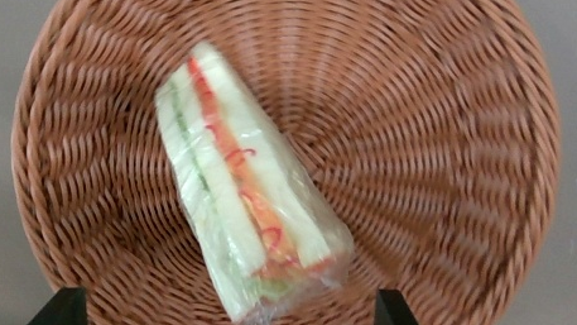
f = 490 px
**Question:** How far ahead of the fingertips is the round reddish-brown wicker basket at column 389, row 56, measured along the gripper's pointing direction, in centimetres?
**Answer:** 14.1 cm

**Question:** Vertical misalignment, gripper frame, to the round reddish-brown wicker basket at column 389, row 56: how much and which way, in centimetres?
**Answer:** 7.9 cm up

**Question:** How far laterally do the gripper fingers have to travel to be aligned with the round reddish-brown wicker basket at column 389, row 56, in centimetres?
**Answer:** 8.3 cm to the right

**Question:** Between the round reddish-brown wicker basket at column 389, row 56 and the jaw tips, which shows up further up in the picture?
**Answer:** the round reddish-brown wicker basket at column 389, row 56

